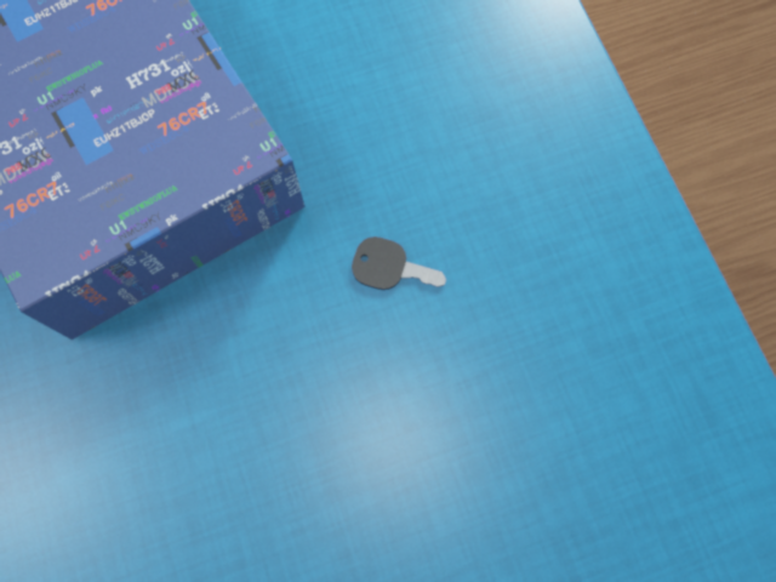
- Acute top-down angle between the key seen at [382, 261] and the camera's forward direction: 72 degrees
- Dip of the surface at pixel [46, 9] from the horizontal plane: 0 degrees
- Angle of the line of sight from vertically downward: 17 degrees
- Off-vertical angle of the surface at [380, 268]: 90 degrees
